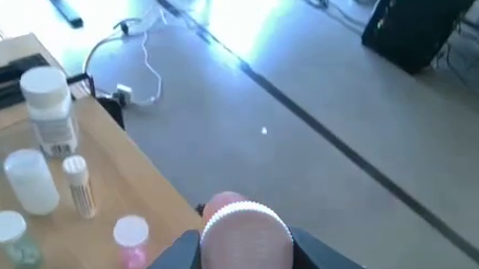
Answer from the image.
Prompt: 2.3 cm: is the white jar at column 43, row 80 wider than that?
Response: Yes

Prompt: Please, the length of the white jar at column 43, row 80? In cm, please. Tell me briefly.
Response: close to 8.8 cm

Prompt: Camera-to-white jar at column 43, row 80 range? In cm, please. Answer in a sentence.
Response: The white jar at column 43, row 80 sits about 32.3 cm away.

